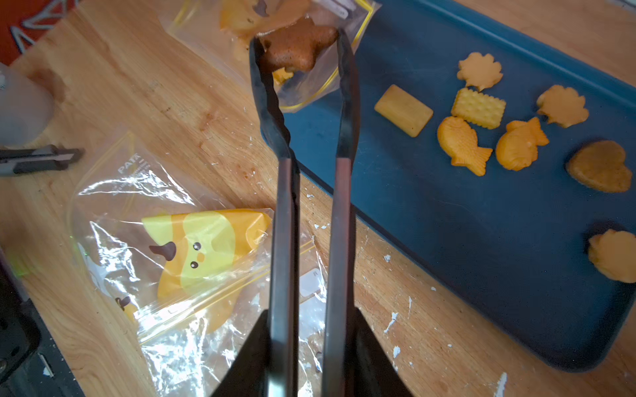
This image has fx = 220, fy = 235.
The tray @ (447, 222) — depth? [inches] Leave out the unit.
9.0

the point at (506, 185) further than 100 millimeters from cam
Yes

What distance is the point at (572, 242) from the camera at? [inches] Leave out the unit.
8.4

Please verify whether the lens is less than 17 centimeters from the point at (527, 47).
No

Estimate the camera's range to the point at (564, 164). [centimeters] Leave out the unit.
22.7

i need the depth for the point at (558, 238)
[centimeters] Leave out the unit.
21.4

